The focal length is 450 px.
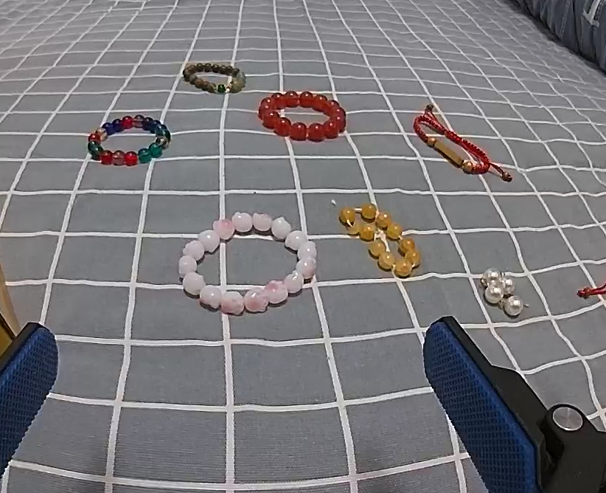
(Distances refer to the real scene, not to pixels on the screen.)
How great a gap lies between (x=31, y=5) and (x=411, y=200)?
2.270 ft

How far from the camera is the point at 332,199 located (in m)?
0.296

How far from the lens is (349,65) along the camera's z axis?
461 millimetres

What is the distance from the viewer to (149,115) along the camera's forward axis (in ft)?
1.131

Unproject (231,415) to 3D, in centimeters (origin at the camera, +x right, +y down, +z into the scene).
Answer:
(-2.9, 7.4, 18.6)

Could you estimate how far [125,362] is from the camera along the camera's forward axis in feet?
0.650

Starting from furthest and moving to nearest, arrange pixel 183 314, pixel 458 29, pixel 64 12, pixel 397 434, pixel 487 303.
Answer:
pixel 458 29, pixel 64 12, pixel 487 303, pixel 183 314, pixel 397 434

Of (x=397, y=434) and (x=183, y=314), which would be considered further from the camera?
(x=183, y=314)

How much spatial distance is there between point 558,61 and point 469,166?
0.437 metres

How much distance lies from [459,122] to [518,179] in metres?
0.084

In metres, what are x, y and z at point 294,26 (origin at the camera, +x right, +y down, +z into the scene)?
(-0.005, -0.284, 0.543)

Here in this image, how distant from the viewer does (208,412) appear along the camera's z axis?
0.607ft

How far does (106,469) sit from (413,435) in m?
0.132

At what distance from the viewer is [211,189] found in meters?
0.289

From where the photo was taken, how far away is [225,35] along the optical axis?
499 mm

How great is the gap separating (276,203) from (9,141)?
0.222 metres

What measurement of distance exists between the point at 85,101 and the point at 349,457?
0.351 m

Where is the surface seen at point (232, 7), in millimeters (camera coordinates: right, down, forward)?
(-95, -345, 586)

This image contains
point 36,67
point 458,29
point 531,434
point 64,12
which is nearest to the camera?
point 531,434

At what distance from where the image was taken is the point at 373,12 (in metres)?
0.629

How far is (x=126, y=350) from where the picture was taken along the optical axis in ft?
0.666

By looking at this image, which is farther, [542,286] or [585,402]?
[542,286]

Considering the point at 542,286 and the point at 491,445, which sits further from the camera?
the point at 542,286
